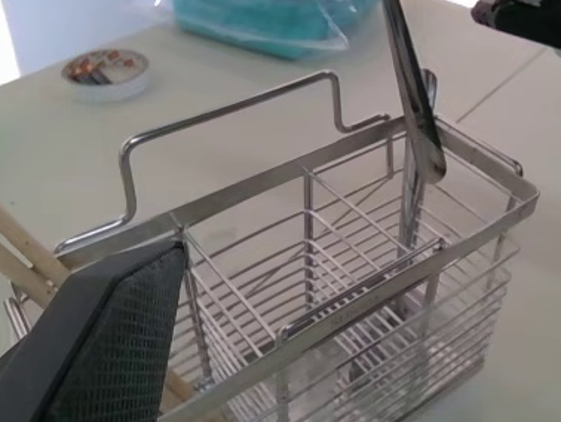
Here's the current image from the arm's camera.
(1) How far off is the point at (x=199, y=40) from whoever took this picture?
A. 67 centimeters
B. 32 centimeters
C. 15 centimeters
D. 7 centimeters
Solution: A.
(2) Of the two, the point at (x=107, y=46) and the point at (x=444, y=364), which is closest to the camera?
A. the point at (x=107, y=46)
B. the point at (x=444, y=364)
Solution: B.
(3) Does the gap between the lens and the point at (x=322, y=3) exceed 32 centimeters?
A. Yes
B. No
Solution: A.
(4) is the point at (x=89, y=57) nearer to camera compared to the point at (x=386, y=300)
A. Yes
B. No
Solution: B.
(5) what is distance of the point at (x=221, y=11) to the camera
A. 120 centimeters
B. 64 centimeters
Solution: B.
